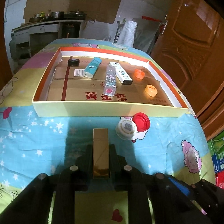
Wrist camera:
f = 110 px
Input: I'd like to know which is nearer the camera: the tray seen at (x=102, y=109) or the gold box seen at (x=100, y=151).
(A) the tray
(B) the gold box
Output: B
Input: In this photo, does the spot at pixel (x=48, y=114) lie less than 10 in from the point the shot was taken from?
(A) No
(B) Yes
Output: B
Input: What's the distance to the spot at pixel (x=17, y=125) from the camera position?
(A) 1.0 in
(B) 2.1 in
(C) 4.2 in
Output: C
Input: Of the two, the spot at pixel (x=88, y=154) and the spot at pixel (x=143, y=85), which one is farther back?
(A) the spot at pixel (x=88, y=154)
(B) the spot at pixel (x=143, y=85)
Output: B
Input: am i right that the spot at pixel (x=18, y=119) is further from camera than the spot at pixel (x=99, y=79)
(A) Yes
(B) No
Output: B
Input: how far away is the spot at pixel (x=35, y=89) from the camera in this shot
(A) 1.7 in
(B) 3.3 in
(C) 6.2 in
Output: C
